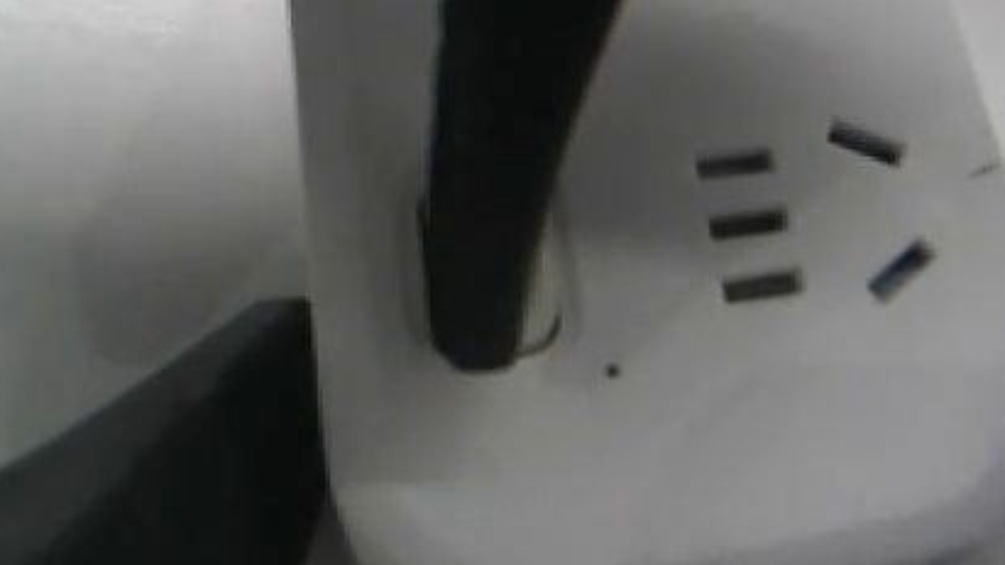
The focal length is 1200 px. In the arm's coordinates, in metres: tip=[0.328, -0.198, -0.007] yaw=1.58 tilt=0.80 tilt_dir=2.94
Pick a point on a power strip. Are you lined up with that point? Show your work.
Power strip: pixel (715, 446)
Spot straight below the gripper: (702, 440)
Error right in the picture ≈ -0.002 m
Error up in the picture ≈ -0.003 m
Picture right, in the arm's axes = (cos(yaw), sin(yaw)) = (cos(1.58), sin(1.58)) = (-0.009, 1.000)
Picture up, in the arm's axes = (-sin(yaw), cos(yaw)) = (-1.000, -0.009)
Move = error right × picture right + error up × picture up = -0.002 × (-0.009, 1.000) + (-0.003) × (-1.000, -0.009) = (0.003, -0.002) m
Target = tip + move = (0.328, -0.198) + (0.003, -0.002) = (0.331, -0.200) m
Distance to move = √(0.003² + (-0.002)²) = 0.004 m
Lined up (within 0.02 m)? 0.004 < 0.02, so yes
